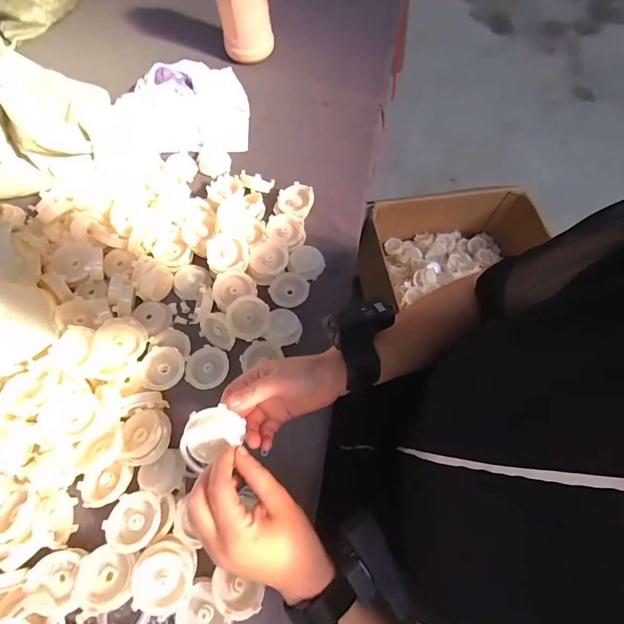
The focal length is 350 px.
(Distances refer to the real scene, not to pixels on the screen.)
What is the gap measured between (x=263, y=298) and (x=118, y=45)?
71.8 centimetres

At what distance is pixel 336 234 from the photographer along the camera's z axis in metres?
0.542

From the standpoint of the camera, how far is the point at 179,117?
611 mm

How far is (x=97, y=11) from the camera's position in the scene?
2.656ft

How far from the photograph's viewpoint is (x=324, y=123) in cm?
61.5

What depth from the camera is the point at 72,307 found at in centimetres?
45.7

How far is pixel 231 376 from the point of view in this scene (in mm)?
449

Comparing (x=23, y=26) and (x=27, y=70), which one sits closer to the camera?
(x=27, y=70)

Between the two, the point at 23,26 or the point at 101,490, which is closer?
the point at 101,490

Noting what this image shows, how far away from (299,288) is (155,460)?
0.275 meters

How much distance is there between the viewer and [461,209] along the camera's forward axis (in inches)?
40.14

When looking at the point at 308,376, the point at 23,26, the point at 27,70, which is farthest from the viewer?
the point at 23,26

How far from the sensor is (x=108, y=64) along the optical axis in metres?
0.731

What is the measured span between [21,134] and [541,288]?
2.318ft

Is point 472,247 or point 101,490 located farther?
point 472,247

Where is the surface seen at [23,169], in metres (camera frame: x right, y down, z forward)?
(-0.484, -0.240, 0.586)

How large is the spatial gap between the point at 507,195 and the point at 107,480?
1.113 metres

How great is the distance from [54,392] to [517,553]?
1.766 feet

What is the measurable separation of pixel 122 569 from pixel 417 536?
324 mm

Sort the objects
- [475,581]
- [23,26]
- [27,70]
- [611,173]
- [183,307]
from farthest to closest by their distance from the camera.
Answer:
[611,173] → [23,26] → [27,70] → [183,307] → [475,581]

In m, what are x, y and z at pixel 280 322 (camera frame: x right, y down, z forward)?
(-0.041, 0.014, 0.458)

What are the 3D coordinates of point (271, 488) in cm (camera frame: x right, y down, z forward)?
(-3.2, 14.2, 28.1)

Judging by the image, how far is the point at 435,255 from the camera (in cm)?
105.0
